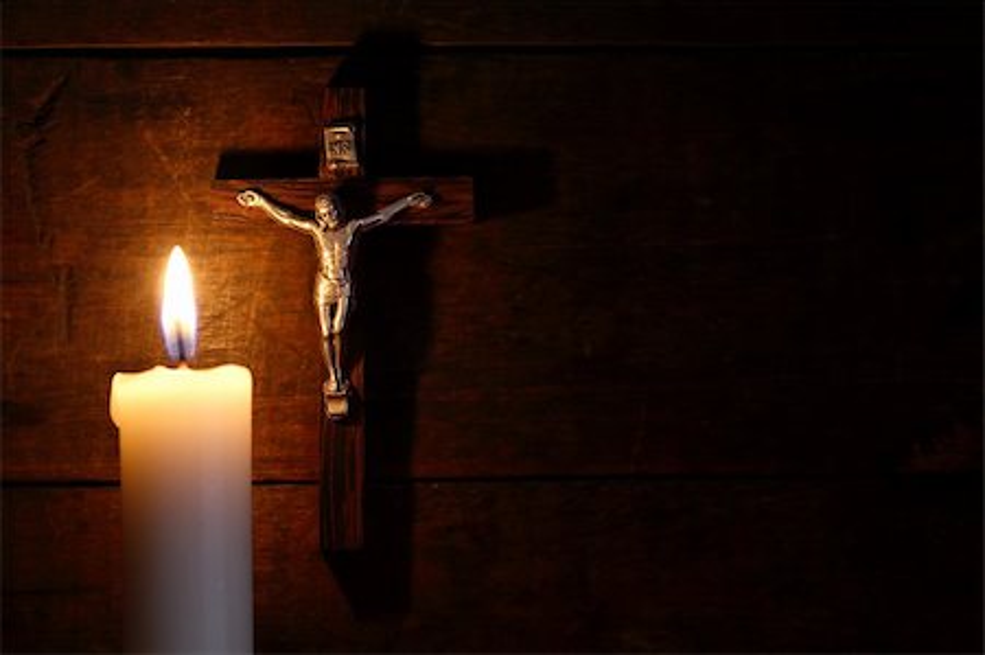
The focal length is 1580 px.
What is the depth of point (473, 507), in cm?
57.9
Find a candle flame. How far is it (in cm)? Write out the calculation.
Position in the image: (178, 307)
Endpoints: (178, 246), (180, 360)
Apparent size = √((180 - 178)² + (360 - 246)²) = 114 px
Actual size ≈ 3.7 cm
Distance from the camera = focal length · actual size / apparent size = 1580 · 3.7 / 114 = 51.3 cm
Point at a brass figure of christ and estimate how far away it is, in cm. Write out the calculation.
Position in the image: (331, 272)
Endpoints: (327, 193), (338, 417)
Apparent size = √((338 - 327)² + (417 - 193)²) = 224 px
Actual size ≈ 7.8 cm
Distance from the camera = focal length · actual size / apparent size = 1580 · 7.8 / 224 = 55.0 cm
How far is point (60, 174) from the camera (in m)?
0.579
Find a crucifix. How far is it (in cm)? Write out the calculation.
Position in the image: (338, 279)
Endpoints: (333, 550), (346, 90)
Apparent size = √((346 - 333)² + (550 - 90)²) = 460 px
Actual size ≈ 16.2 cm
Distance from the camera = focal length · actual size / apparent size = 1580 · 16.2 / 460 = 55.6 cm
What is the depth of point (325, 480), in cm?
55.9
